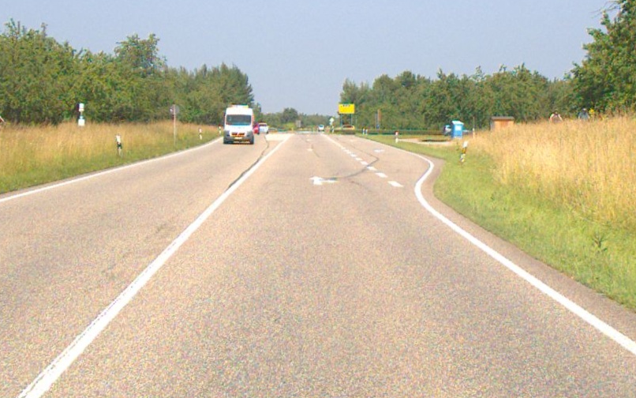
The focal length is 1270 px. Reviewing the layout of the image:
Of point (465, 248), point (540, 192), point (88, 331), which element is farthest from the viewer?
point (540, 192)

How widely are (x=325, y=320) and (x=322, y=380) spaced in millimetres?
2354

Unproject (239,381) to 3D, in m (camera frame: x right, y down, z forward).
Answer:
(-0.48, 1.05, 7.78)

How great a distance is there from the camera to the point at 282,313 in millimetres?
10459

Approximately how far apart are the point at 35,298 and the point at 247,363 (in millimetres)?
3530

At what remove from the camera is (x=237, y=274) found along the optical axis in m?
13.1

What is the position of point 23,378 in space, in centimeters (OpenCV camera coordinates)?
(-178, 103, 781)

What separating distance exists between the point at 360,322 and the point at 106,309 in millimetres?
2132

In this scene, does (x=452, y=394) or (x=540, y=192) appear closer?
(x=452, y=394)

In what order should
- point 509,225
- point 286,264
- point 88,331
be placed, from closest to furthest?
point 88,331
point 286,264
point 509,225

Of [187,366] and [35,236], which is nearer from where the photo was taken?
[187,366]

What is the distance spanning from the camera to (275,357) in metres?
8.47

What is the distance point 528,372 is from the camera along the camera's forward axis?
26.4 feet

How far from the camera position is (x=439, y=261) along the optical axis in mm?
14584

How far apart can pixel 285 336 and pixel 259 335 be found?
7.6 inches

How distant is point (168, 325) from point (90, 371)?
5.73 ft

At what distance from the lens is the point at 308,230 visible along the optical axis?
18403 mm

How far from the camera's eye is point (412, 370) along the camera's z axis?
812cm

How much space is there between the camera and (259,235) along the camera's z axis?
17541 mm

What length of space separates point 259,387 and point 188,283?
4.74 metres

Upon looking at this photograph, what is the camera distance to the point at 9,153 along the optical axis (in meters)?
36.4

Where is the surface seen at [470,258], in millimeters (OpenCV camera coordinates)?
(1793, 660, 15005)
